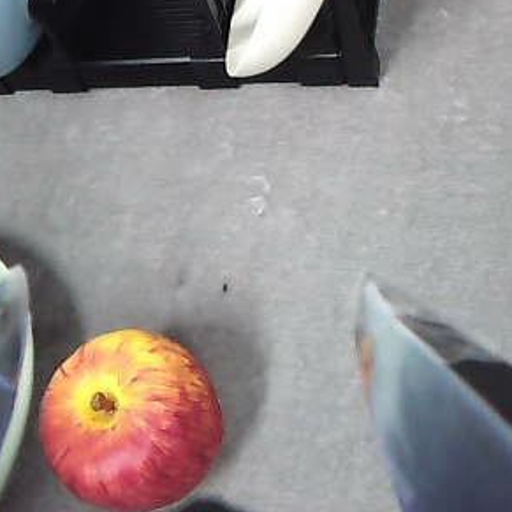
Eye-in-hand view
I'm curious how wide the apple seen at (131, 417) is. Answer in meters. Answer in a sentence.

The real-world width of the apple seen at (131, 417) is close to 0.071 m.

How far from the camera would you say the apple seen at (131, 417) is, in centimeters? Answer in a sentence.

The distance between the lens and the apple seen at (131, 417) is 30.7 cm.

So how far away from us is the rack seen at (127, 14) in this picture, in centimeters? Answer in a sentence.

Relative to the camera, the rack seen at (127, 14) sits at a depth of 49.3 cm.

